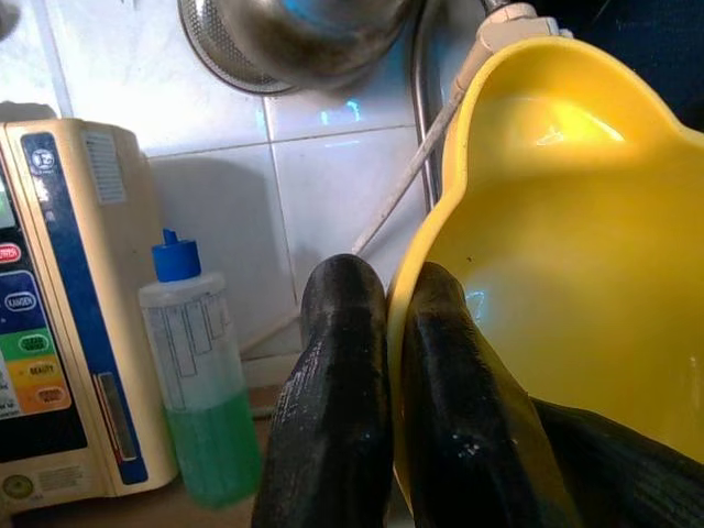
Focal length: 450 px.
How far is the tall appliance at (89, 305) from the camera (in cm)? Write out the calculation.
Actual size ~ 26.5 cm
Edge pixels: (89, 121), (89, 497)
Size in the image = 497 - 121 = 376 px
Distance = focal length * actual size / size in the image = 450 * 26.5 / 376 = 31.7 cm
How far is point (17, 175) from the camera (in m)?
0.28
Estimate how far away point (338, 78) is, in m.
0.42
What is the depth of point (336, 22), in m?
0.37
